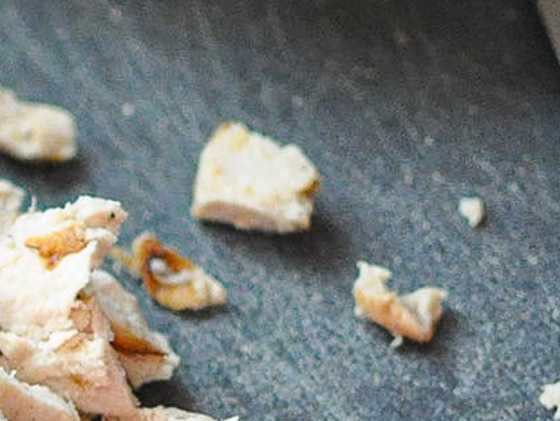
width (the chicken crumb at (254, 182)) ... 0.015m
